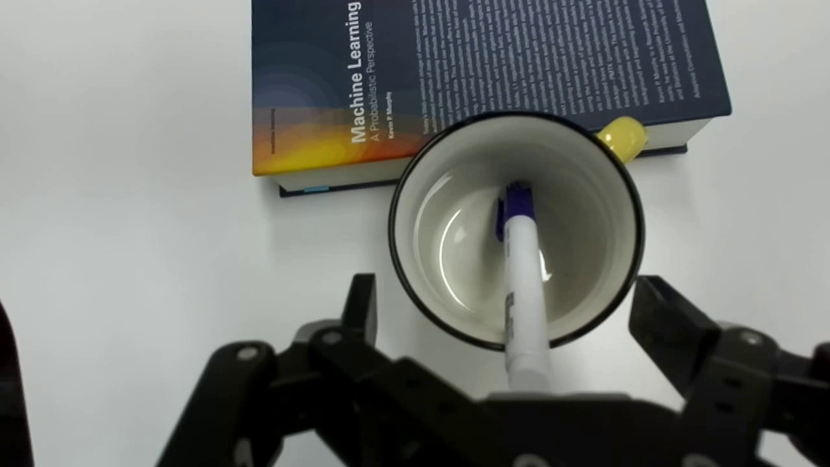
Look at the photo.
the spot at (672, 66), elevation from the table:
0.04 m
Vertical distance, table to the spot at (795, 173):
0.00 m
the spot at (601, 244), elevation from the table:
0.07 m
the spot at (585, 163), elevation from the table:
0.08 m
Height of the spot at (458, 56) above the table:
0.04 m
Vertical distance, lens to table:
0.27 m
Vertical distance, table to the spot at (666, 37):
0.04 m
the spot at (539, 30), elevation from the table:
0.04 m
